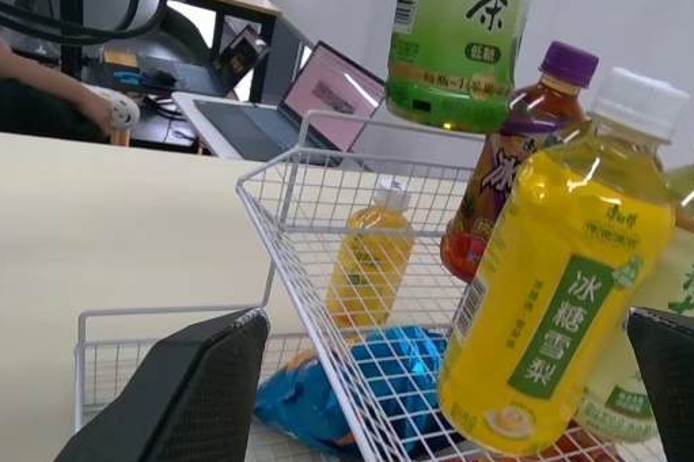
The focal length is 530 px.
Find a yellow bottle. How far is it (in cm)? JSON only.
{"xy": [584, 228], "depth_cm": 19.2}
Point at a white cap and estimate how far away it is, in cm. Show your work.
Pixel: (644, 103)
Endpoints: (601, 87), (677, 116)
Size in pixels = √((677 - 601)² + (116 - 87)²) = 81 px
Real size ≈ 2.9 cm
Depth = focal length · real size / size in pixels = 530 · 2.9 / 81 = 19.0 cm
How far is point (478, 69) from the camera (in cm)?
24.1
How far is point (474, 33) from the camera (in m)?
0.23
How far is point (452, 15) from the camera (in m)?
0.23
